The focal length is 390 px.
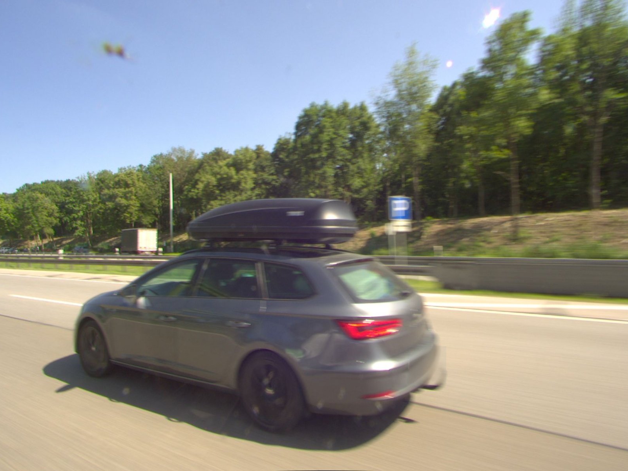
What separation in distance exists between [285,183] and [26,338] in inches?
1869

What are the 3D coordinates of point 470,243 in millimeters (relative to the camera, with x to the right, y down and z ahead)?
(12054, 571, 29384)

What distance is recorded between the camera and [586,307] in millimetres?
8776

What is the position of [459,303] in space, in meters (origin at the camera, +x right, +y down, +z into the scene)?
(3.58, 1.63, 9.41)

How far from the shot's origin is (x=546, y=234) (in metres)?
25.8

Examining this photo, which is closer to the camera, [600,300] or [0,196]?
[600,300]

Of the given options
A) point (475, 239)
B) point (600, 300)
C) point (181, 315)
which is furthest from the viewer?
point (475, 239)

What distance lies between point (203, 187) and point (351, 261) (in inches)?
1953

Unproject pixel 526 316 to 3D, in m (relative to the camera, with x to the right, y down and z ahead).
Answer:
(4.37, 1.60, 7.81)

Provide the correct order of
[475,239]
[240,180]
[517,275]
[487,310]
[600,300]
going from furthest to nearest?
[240,180], [475,239], [517,275], [600,300], [487,310]

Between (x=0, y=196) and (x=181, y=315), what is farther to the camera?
(x=0, y=196)

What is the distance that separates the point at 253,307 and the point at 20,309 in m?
8.67

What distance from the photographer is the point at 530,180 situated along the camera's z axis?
151 feet

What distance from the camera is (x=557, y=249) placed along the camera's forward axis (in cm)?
2179

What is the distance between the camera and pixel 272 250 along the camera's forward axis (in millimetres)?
3405

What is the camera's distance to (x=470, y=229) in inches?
1261

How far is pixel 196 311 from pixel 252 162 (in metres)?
48.3

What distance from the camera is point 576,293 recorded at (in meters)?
10.1

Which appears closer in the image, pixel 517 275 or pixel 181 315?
pixel 181 315

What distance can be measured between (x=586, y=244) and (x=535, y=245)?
301 centimetres

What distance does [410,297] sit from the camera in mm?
2739

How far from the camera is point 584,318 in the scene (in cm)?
756

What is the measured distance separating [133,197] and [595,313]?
7536 cm
